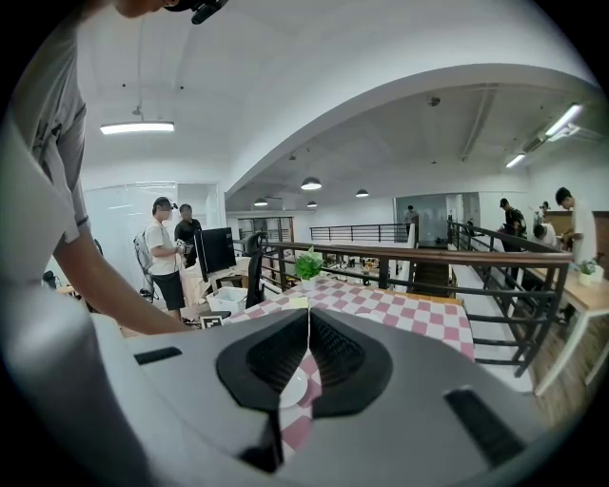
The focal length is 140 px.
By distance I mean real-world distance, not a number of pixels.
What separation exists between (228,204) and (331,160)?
3.99m

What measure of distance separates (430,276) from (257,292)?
16.443ft

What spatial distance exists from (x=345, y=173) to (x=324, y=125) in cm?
429.4

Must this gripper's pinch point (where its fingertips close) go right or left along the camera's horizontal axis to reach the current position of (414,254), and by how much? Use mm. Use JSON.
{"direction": "right", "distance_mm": 654}

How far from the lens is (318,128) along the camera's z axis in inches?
48.13

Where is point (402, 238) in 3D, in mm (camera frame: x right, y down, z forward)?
(3701, -77, 5184)

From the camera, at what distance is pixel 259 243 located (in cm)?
109.2

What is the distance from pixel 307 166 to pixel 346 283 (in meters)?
4.41

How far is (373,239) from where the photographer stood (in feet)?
19.56

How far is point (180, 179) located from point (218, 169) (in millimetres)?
882

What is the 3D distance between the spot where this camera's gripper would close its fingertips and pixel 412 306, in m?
0.77

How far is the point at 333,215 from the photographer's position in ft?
22.67

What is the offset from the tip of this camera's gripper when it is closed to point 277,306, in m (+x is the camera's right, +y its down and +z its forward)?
(-0.171, 0.317, 0.641)

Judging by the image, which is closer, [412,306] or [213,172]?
[412,306]

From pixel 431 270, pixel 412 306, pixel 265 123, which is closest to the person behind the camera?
pixel 412 306

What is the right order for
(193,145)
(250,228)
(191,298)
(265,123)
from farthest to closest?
(250,228), (193,145), (265,123), (191,298)

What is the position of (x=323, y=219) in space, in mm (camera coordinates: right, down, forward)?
(692, -1064, 7211)

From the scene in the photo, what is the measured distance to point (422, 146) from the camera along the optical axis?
289.2 centimetres

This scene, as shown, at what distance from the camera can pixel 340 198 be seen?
6.06 m

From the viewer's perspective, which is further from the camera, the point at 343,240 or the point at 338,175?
the point at 343,240

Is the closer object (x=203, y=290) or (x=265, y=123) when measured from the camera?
(x=203, y=290)

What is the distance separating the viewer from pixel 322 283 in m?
1.01

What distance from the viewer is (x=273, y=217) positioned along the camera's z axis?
6287mm

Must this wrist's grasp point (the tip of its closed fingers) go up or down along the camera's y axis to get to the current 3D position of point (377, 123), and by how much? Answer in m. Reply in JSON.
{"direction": "up", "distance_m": 2.535}

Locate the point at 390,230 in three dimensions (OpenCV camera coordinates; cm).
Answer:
(332.2, -39.1, 543.6)

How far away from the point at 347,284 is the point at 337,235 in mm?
6187

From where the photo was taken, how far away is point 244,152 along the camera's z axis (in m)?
2.24
